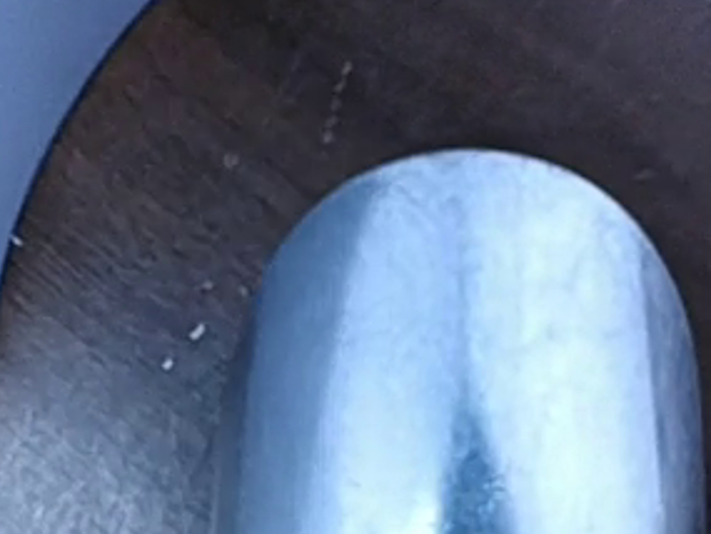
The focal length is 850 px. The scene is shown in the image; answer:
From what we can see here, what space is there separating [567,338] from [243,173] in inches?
1.96

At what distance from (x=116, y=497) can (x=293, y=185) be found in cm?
4.7

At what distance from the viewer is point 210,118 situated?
0.109m

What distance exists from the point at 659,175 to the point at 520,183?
3.5cm

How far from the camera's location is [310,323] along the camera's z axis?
8.2 centimetres

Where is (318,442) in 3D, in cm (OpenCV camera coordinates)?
(-0.4, 1.6, 7.6)

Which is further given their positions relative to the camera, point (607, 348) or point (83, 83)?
point (83, 83)

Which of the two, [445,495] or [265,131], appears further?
[265,131]

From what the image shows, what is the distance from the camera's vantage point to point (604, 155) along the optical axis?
107 millimetres

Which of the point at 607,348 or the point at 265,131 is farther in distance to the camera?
the point at 265,131

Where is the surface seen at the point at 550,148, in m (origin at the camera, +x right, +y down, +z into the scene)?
(0.025, -0.016, 0.108)

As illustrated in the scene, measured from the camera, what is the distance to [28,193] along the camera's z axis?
109 millimetres

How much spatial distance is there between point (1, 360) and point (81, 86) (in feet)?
0.125

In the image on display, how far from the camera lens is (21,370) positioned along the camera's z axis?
10.8 cm

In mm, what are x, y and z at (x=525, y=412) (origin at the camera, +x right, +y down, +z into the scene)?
(15, 13, 74)

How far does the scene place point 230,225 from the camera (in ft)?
0.355

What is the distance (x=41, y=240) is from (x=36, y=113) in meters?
0.017

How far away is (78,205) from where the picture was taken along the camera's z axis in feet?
0.357

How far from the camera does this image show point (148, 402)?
0.108m

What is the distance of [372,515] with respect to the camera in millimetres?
72
